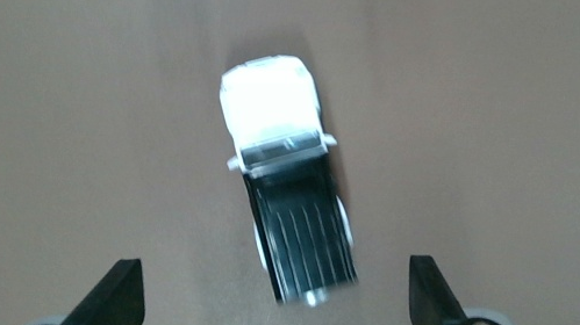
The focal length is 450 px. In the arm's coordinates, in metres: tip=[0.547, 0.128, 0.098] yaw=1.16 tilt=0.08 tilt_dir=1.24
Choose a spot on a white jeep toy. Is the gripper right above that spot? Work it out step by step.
White jeep toy: at (284, 185)
Spot straight below the gripper: (276, 206)
Error right in the picture ≈ 0.004 m
Error up in the picture ≈ 0.011 m
Picture right, in the arm's axes = (cos(yaw), sin(yaw)) = (cos(1.16), sin(1.16)) = (0.399, 0.917)
Picture up, in the arm's axes = (-sin(yaw), cos(yaw)) = (-0.917, 0.399)
Move = error right · picture right + error up · picture up = 0.004 · (0.399, 0.917) + 0.011 · (-0.917, 0.399) = (-0.008, 0.008) m
Target = tip + move = (0.547, 0.128) + (-0.008, 0.008) = (0.539, 0.136) m
Distance to move = √((-0.008)² + 0.008²) = 0.011 m
Lined up (within 0.02 m)? 0.011 < 0.02, so yes
